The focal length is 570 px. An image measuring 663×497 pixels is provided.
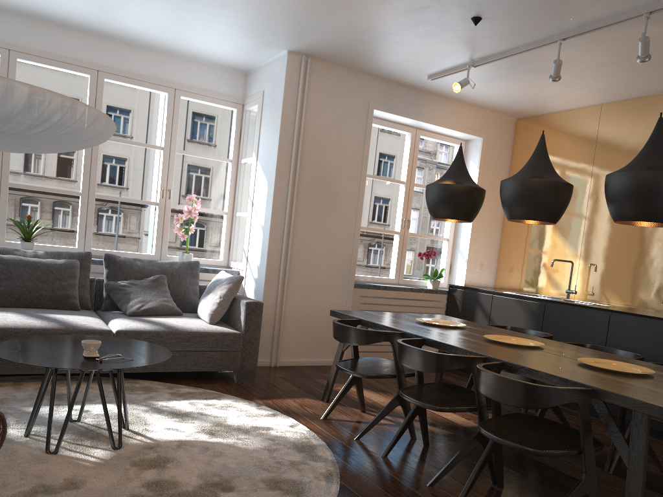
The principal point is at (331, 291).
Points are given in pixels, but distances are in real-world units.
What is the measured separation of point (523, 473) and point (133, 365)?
7.12 ft

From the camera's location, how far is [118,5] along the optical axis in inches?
172

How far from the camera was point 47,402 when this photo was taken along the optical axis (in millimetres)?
3486

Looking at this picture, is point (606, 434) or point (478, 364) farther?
point (606, 434)

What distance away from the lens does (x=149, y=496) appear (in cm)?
241

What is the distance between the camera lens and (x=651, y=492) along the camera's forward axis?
312 cm

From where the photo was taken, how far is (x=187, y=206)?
5.37 m

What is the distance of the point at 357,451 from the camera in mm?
3250

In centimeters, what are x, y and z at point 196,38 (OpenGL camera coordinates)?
(-116, 217, -491)

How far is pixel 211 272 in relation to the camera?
5.51 metres

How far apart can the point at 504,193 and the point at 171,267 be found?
295cm

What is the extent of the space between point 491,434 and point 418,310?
3.53 meters

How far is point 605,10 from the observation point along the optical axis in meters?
3.58

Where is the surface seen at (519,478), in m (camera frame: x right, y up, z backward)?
(1.02, -1.01, -3.10)

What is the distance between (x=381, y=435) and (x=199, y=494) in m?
1.42

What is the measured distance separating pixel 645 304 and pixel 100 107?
5144mm

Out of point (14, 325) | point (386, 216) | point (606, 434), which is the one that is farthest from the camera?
point (386, 216)

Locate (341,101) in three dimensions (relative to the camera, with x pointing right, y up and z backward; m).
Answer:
(0.09, 1.75, -5.29)

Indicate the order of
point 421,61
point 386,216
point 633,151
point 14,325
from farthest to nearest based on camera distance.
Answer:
point 386,216, point 633,151, point 421,61, point 14,325

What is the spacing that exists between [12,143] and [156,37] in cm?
279

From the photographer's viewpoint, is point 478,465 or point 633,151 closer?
point 478,465

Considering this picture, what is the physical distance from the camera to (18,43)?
4780 mm

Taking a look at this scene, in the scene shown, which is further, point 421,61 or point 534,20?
point 421,61
